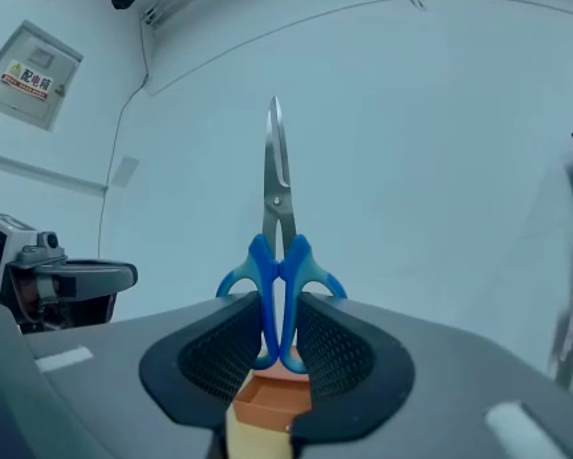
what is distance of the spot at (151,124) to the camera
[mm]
948
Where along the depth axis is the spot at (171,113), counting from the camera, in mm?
894
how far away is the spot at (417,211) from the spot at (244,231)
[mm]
565
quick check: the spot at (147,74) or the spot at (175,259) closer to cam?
spot at (175,259)
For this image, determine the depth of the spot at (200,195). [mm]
782
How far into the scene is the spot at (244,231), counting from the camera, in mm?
709
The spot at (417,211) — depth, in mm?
534
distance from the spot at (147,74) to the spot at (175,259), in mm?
1388
